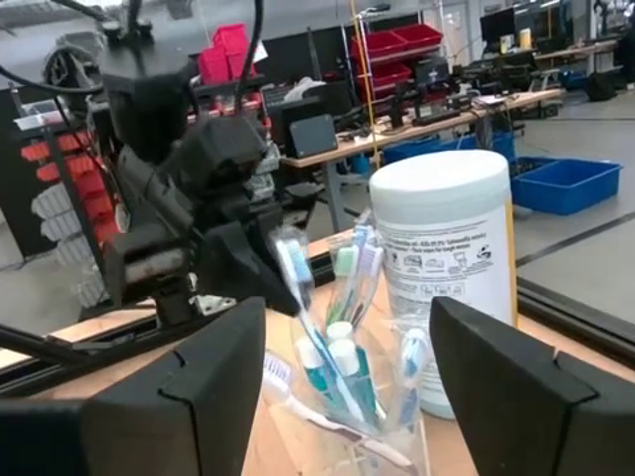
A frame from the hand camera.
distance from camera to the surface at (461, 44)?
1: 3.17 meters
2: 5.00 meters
2
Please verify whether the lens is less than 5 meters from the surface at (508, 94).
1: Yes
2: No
1
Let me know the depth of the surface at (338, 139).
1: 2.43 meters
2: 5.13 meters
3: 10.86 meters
1
